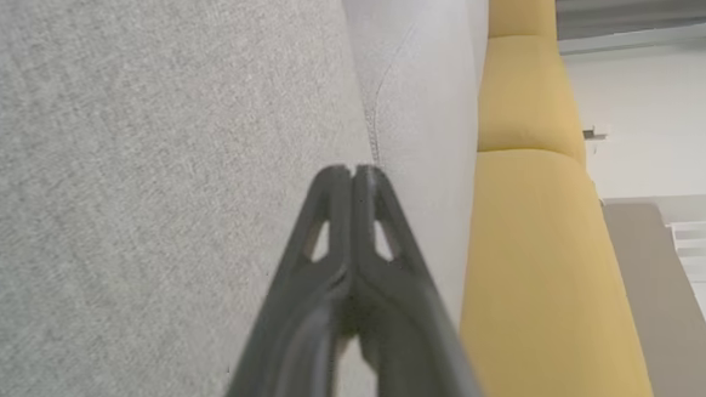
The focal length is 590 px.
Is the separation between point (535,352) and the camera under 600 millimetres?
nope
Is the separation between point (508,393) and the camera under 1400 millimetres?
yep
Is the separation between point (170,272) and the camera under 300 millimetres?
yep
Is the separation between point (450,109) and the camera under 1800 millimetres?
yep
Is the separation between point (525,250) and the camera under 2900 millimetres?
yep
